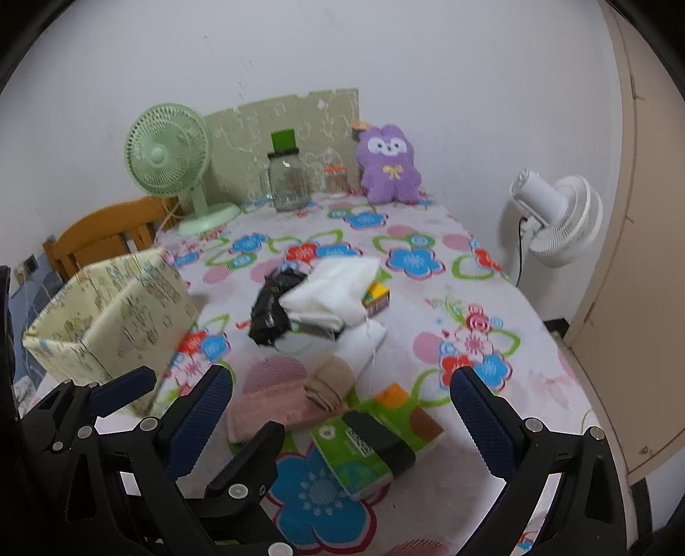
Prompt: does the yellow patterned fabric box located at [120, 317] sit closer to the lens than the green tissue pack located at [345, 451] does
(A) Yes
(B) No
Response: (B) No

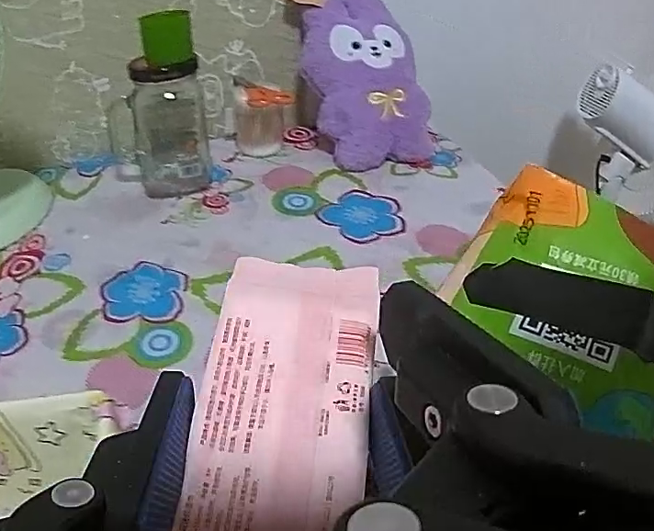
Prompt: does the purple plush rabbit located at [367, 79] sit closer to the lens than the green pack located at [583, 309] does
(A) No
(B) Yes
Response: (A) No

